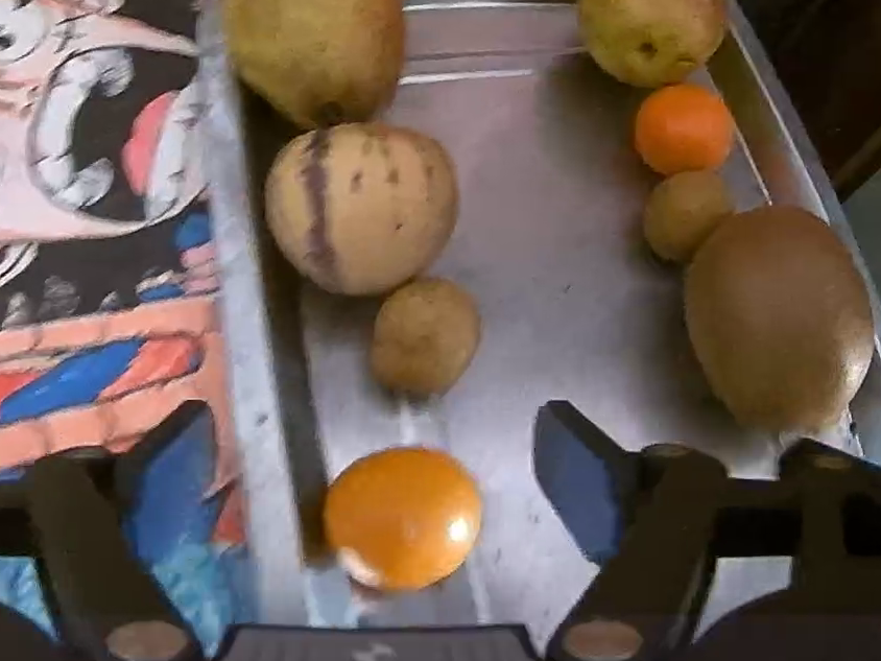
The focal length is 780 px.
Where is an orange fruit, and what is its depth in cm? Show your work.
Position in the image: (402, 517)
Opposite edges: (327, 547), (479, 491)
Size in pixels = sqrt((479 - 327)^2 + (547 - 491)^2) = 162 px
True size: about 3.6 cm
Distance from the camera = focal length * true size / size in pixels = 780 * 3.6 / 162 = 17.3 cm
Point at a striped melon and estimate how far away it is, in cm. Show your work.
Position in the image: (359, 209)
Opposite edges: (265, 219), (458, 201)
Size in pixels = sqrt((458 - 265)^2 + (219 - 201)^2) = 194 px
True size: about 4.8 cm
Distance from the camera = focal length * true size / size in pixels = 780 * 4.8 / 194 = 19.3 cm
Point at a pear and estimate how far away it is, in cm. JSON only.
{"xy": [650, 8], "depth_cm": 22.8}
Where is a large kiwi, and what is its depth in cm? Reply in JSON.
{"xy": [778, 316], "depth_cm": 18.2}
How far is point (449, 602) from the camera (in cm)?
17.5
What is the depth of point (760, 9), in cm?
95.4
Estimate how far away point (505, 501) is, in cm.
19.1
